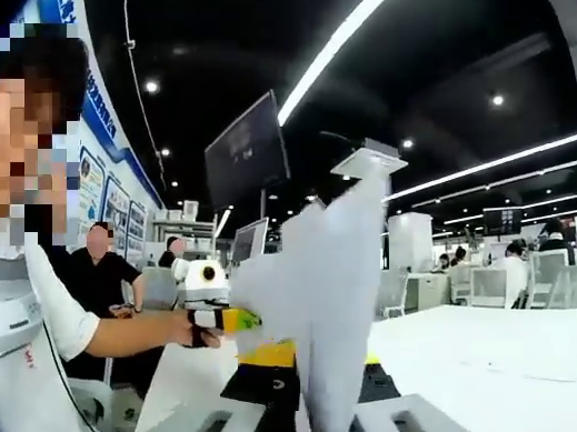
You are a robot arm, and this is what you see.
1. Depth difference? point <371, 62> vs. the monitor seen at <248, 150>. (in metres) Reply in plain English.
Behind the monitor seen at <248, 150>, at a greater camera distance, sits point <371, 62>, by 1.04 metres.
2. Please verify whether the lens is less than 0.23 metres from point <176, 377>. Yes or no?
No.
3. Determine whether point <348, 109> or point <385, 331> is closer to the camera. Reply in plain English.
Of point <385, 331> and point <348, 109>, the one nearer the lens is point <385, 331>.
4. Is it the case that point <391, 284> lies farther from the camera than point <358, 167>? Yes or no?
No.
